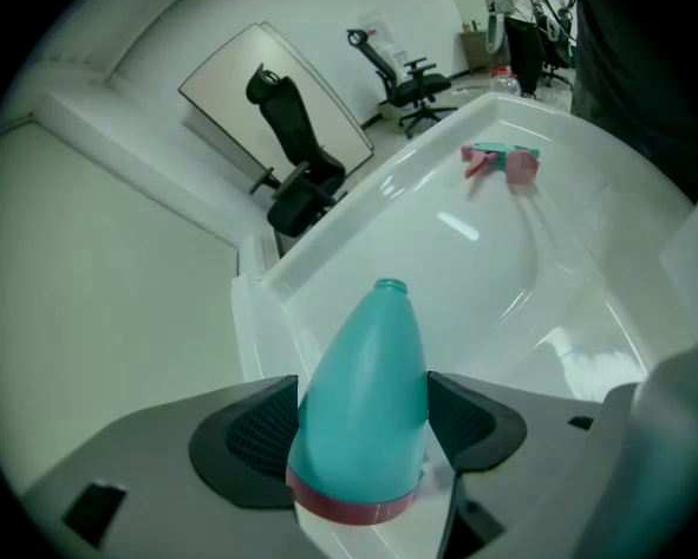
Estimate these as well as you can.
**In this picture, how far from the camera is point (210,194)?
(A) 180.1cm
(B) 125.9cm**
(B)

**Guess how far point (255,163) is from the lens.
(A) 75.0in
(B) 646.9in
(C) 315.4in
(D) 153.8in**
(A)

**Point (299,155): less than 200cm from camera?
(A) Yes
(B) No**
(A)

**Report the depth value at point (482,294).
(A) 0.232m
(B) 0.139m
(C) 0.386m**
(B)

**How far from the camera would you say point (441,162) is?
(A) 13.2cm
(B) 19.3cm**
(B)

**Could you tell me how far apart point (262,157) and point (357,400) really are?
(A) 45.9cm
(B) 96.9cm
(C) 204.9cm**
(C)

